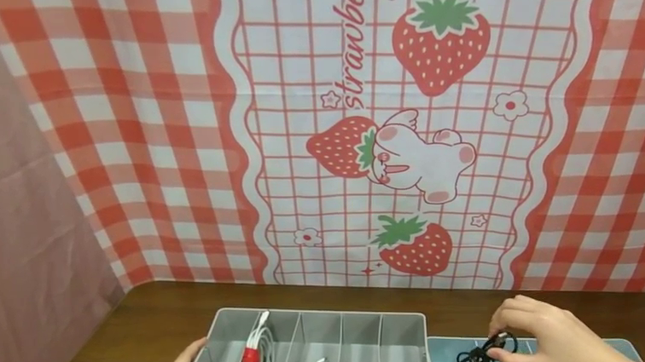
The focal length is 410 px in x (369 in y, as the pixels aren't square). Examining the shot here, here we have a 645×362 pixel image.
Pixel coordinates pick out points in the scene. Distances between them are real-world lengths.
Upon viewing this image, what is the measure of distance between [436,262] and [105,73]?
593mm

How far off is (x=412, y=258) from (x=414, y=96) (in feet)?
1.06

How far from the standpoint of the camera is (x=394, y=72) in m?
0.56

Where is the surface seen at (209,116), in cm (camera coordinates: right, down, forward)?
(-15.2, -9.5, 59.9)

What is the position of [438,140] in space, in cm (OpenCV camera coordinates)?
(17.1, -6.6, 60.3)

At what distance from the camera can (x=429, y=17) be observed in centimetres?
52.1

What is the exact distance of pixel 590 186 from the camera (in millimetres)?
602

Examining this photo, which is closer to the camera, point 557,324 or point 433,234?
point 557,324

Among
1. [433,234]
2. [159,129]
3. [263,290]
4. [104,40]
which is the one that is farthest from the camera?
[263,290]

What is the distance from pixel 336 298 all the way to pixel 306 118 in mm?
381

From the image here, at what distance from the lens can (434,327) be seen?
674mm

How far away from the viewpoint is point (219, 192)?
67.1cm

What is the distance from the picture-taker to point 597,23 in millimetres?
490

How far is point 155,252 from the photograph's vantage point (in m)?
0.77

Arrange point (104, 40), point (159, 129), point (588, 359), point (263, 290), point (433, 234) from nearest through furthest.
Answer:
1. point (588, 359)
2. point (104, 40)
3. point (159, 129)
4. point (433, 234)
5. point (263, 290)

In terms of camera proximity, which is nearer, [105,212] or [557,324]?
[557,324]

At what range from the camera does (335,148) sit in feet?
2.02

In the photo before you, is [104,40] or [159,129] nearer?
[104,40]

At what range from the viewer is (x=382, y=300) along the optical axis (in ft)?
2.42

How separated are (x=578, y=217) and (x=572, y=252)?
0.09 meters

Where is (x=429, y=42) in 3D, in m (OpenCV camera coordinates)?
(0.137, -0.195, 0.537)

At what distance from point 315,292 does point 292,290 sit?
4.8cm

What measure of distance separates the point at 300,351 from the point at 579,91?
0.57m
